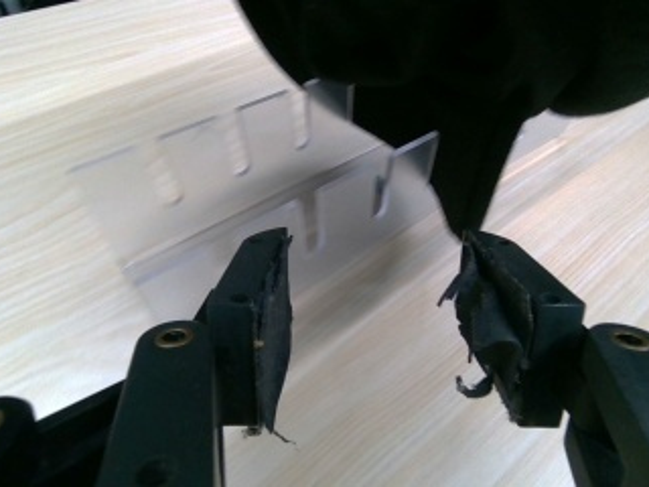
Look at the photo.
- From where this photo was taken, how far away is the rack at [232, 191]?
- Approx. 23.8 cm.
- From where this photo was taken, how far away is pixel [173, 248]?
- Approx. 23.9 cm.
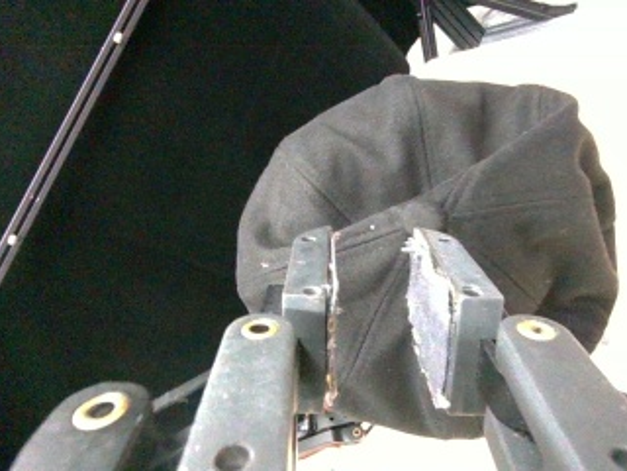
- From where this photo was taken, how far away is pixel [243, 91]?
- Approx. 115.2 cm.
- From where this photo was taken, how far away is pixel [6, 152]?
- Approx. 93.9 cm.
